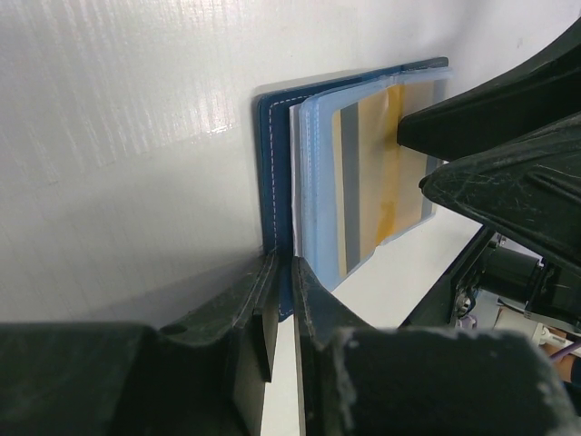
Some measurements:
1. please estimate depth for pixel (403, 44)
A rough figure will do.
Approx. 18 cm
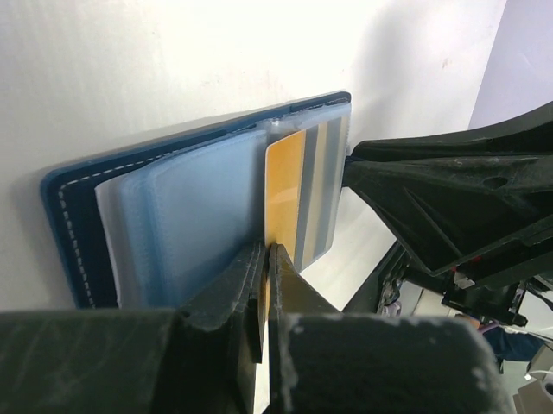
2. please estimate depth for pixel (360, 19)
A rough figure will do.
Approx. 18 cm
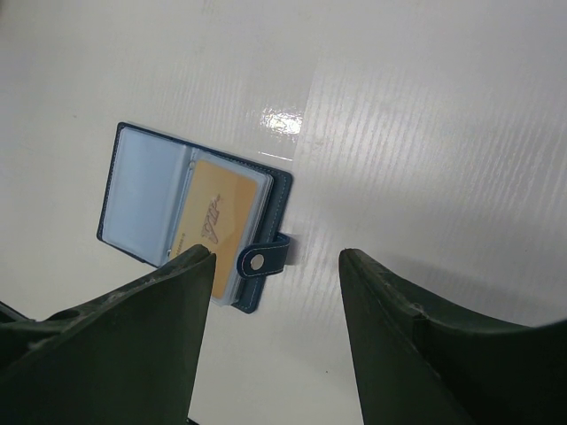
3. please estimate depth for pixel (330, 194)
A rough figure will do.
Approx. 22 cm
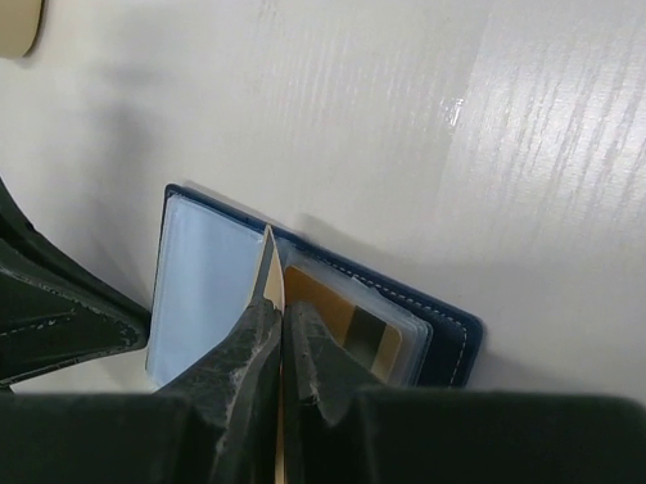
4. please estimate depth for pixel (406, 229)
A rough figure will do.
Approx. 16 cm
